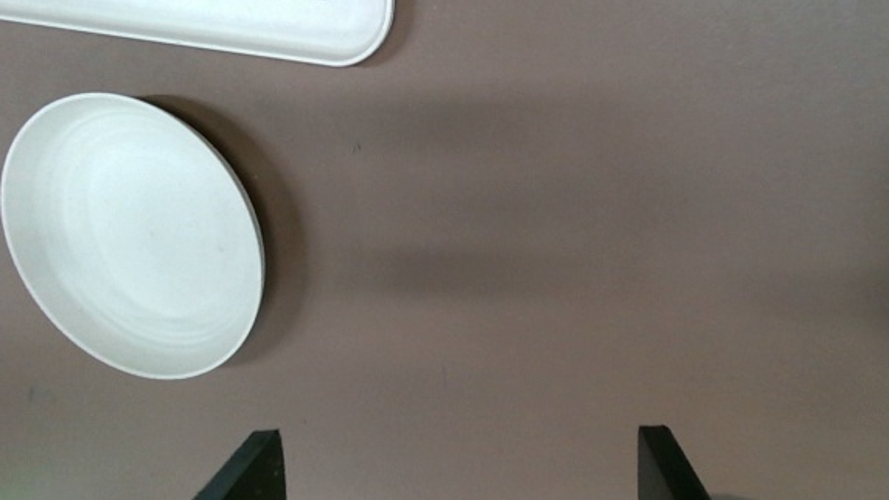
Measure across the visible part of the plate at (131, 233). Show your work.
Physical span: about 19.1 cm
Edge pixels: (23, 125), (242, 344)
Span in the image = sqrt((242 - 23)^2 + (344 - 125)^2) = 310 px
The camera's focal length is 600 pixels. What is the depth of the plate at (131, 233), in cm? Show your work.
Distance from the camera = focal length * physical span / span in the image = 600 * 19.1 / 310 = 37.0 cm
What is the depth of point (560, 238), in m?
0.342
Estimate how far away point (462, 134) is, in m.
0.337
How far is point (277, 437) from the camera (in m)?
0.149
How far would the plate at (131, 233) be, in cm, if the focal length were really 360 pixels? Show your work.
Distance from the camera = focal length * physical span / span in the image = 360 * 19.1 / 310 = 22.2 cm
